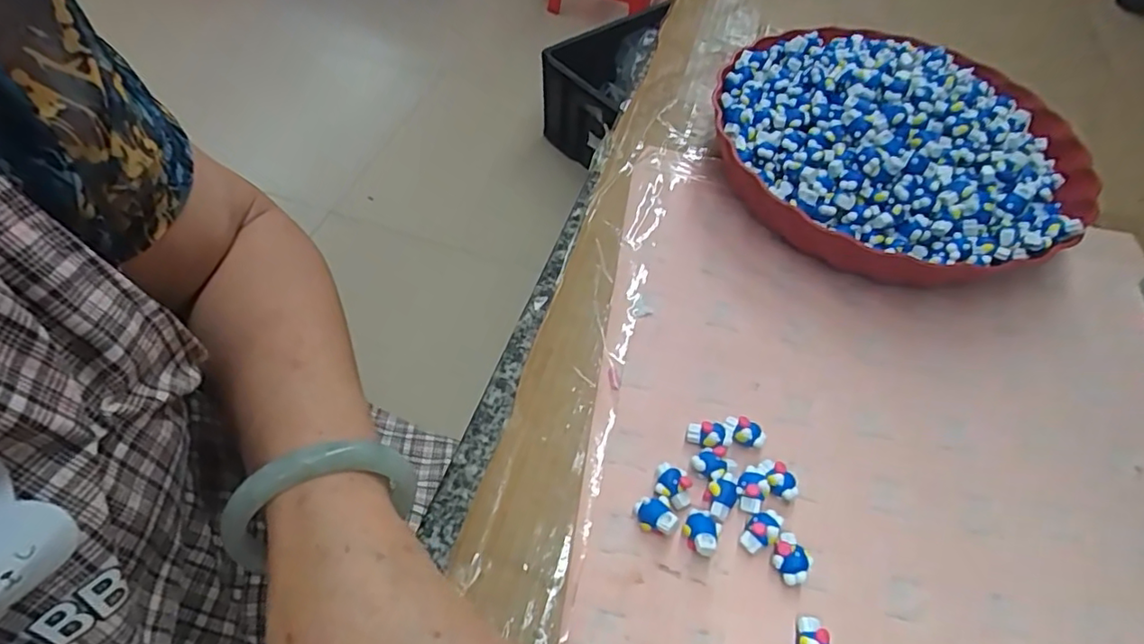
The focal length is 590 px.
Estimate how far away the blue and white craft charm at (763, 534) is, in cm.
27.5
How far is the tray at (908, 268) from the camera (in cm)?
40.2
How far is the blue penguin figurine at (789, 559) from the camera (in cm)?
26.9
